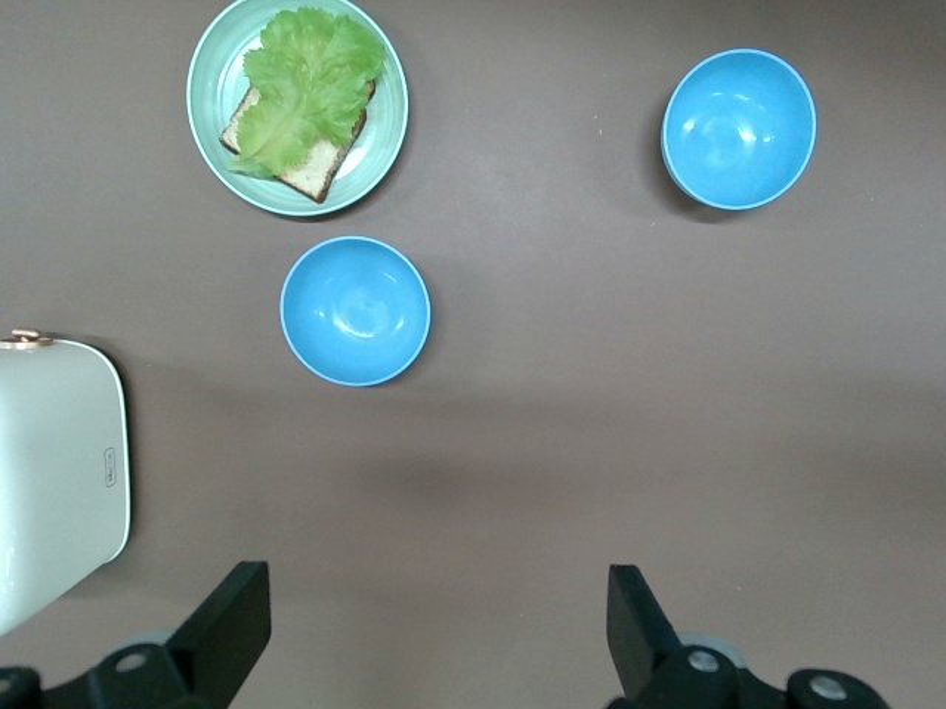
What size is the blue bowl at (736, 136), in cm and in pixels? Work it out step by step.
True size ≈ 13.6 cm
Edge pixels: (738, 49), (738, 209)
Apparent size = 209 - 49 = 160 px
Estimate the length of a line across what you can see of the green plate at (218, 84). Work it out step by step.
True size ≈ 19.9 cm
Edge pixels: (188, 108), (407, 108)
Apparent size = 407 - 188 = 219 px
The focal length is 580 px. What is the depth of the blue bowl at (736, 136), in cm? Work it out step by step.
Distance = focal length × true size / apparent size = 580 × 13.6 / 160 = 49.3 cm
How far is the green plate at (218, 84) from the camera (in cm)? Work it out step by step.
Distance = focal length × true size / apparent size = 580 × 19.9 / 219 = 52.7 cm
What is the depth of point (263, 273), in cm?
56.2
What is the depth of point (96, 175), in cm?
54.7
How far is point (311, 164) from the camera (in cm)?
53.0
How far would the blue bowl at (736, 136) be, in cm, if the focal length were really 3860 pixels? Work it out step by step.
Distance = focal length × true size / apparent size = 3860 × 13.6 / 160 = 328.1 cm
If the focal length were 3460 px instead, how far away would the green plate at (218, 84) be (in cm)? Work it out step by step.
Distance = focal length × true size / apparent size = 3460 × 19.9 / 219 = 314.4 cm
